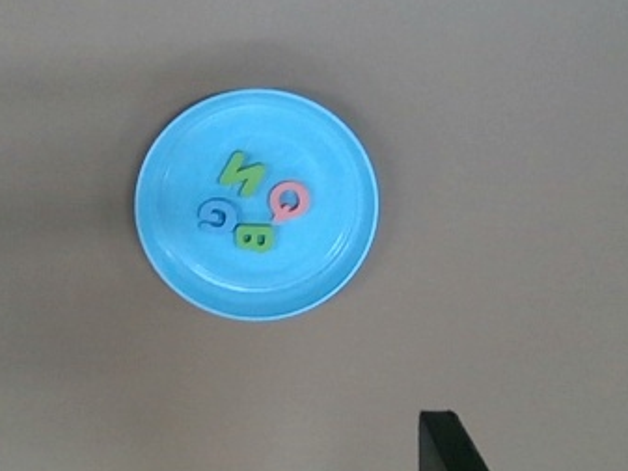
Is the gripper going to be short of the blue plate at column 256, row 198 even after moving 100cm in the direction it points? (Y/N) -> N
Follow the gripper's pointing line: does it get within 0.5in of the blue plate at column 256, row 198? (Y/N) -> N
